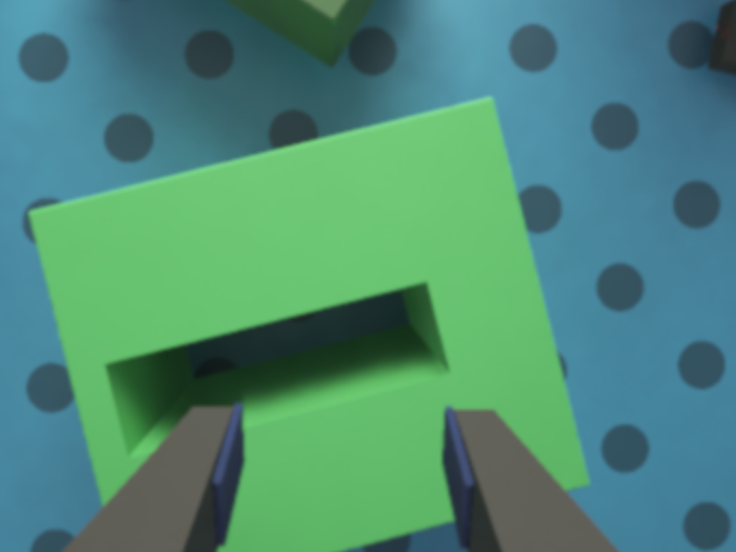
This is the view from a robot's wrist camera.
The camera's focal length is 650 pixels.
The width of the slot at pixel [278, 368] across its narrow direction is 19 mm.
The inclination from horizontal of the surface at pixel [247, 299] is 0°.
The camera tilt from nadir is 6°.
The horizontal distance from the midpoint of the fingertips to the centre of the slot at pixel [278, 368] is 12 mm.
